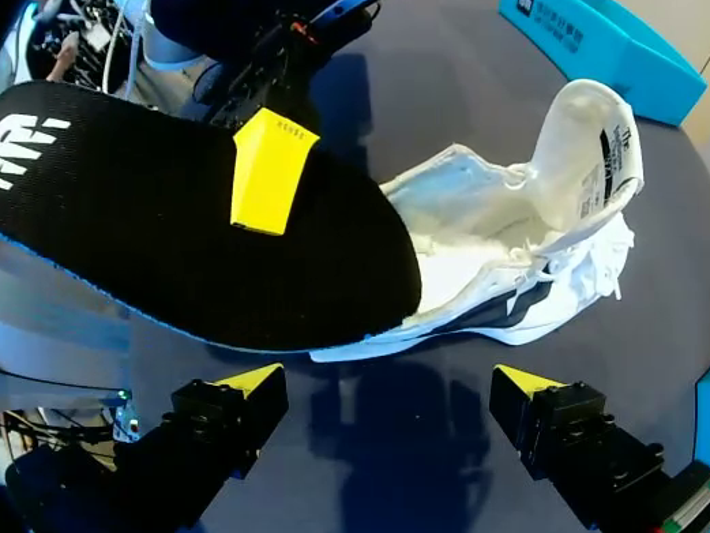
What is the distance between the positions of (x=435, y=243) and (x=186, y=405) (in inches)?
6.64

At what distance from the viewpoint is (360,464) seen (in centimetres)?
18.3

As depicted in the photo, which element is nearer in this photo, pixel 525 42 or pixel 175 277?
pixel 175 277

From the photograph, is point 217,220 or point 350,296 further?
point 350,296

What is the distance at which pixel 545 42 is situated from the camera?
0.295 metres

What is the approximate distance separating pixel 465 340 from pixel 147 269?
20.5 centimetres

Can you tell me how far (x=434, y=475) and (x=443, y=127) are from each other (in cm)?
33.0

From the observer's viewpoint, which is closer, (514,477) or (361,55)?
(514,477)

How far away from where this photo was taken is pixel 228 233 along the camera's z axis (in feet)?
0.280

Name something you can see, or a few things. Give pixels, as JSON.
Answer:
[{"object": "insole", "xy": [139, 231]}, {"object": "shoe", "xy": [534, 244]}]

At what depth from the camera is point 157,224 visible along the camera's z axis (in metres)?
0.070

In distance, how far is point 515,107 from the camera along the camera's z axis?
273 mm

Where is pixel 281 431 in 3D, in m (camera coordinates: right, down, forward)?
(-0.063, 0.133, 0.200)

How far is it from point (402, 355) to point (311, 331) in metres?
0.127

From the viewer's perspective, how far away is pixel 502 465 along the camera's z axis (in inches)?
6.41

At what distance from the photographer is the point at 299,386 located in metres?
0.211

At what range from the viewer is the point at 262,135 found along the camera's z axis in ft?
0.267

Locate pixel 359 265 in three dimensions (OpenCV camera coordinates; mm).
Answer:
(2, -1, 113)
